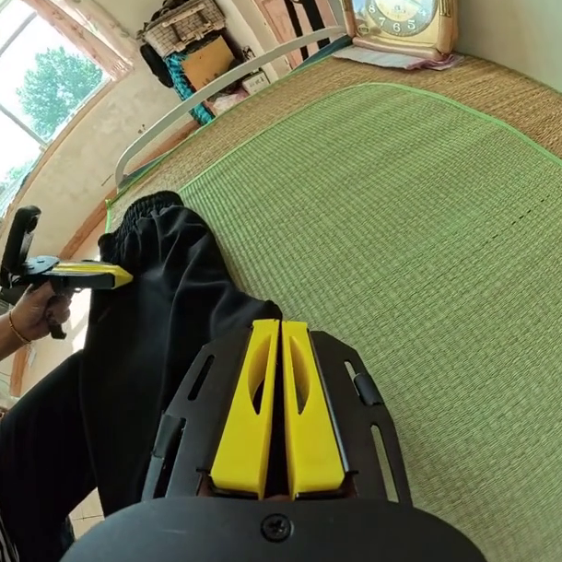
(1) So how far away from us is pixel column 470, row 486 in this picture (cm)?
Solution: ~12.4 cm
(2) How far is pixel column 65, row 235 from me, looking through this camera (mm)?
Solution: ~2765 mm
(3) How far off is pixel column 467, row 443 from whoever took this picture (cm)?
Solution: ~14.3 cm
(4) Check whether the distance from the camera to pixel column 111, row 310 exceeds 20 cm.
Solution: yes
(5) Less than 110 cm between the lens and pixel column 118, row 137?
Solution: no
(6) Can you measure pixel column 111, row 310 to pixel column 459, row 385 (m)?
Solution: ~0.473 m
